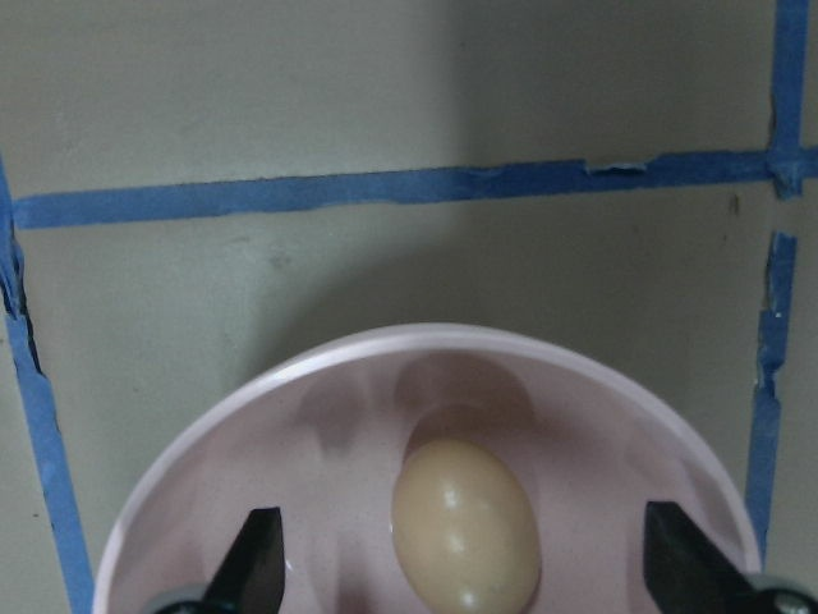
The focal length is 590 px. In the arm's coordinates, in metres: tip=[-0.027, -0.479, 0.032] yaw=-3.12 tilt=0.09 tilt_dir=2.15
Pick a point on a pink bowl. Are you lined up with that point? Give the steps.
Pink bowl: at (320, 436)
Spot straight below the gripper: (455, 508)
Error right in the image: about -0.040 m
Error up in the image: about 0.015 m
Image right, in the arm's axes = (cos(yaw), sin(yaw)) = (cos(-3.12), sin(-3.12)) = (-1.000, -0.022)
Image up, in the arm's axes = (-sin(yaw), cos(yaw)) = (0.022, -1.000)
Move = error right * image right + error up * image up = -0.040 * (-1.000, -0.022) + 0.015 * (0.022, -1.000) = (0.040, -0.014) m
Target = tip + move = (-0.027, -0.479) + (0.040, -0.014) = (0.013, -0.493) m
Length of the move = sqrt(0.040^2 + (-0.014)^2) = 0.042 m
Lined up (within 0.02 m)? 0.042 >= 0.02, so no
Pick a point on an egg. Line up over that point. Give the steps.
Egg: at (463, 526)
Spot straight below the gripper: (455, 508)
Error right in the image: about 0.002 m
Error up in the image: about -0.005 m
Image right, in the arm's axes = (cos(yaw), sin(yaw)) = (cos(-3.12), sin(-3.12)) = (-1.000, -0.022)
Image up, in the arm's axes = (-sin(yaw), cos(yaw)) = (0.022, -1.000)
Move = error right * image right + error up * image up = 0.002 * (-1.000, -0.022) + (-0.005) * (0.022, -1.000) = (-0.002, 0.005) m
Target = tip + move = (-0.027, -0.479) + (-0.002, 0.005) = (-0.029, -0.474) m
Length of the move = sqrt((-0.002)^2 + 0.005^2) = 0.005 m
Lined up before moving (within 0.02 m)? 0.005 < 0.02, so yes
